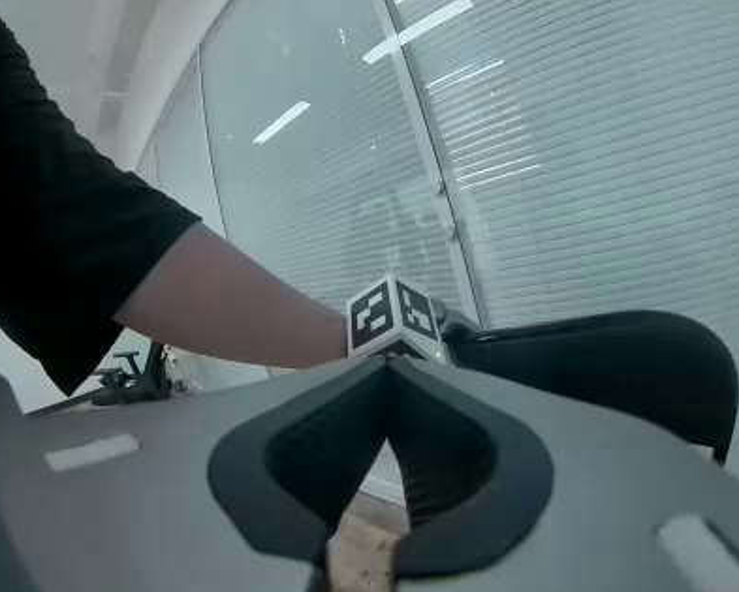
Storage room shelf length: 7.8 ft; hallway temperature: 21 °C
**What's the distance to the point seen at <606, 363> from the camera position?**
Roughly 252 mm

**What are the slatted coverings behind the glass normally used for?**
Blocking light and giving privacy

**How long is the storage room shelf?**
7.8 ft

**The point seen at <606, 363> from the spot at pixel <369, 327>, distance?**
Roughly 255 mm

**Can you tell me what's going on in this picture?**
A person in a dark top reaches an arm toward a cube with black and white markers, with dark gripper jaws in the foreground and glass panels with blinds behind.

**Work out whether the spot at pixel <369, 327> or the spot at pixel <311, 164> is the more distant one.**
The spot at pixel <311, 164>

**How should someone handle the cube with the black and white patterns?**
Gently, without covering or scratching the patterns

